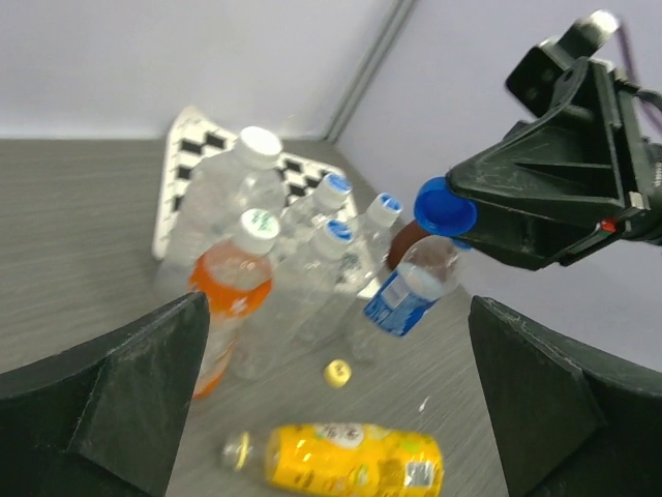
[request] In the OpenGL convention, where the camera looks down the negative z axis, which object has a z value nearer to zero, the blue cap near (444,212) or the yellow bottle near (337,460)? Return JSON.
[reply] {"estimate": "the blue cap"}
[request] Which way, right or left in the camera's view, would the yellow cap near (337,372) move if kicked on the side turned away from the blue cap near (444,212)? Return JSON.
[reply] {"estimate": "right"}
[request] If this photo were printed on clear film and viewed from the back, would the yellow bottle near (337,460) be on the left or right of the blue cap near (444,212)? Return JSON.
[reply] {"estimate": "right"}
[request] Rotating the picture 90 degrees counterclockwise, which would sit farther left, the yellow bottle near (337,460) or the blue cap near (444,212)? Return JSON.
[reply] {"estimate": "the blue cap"}
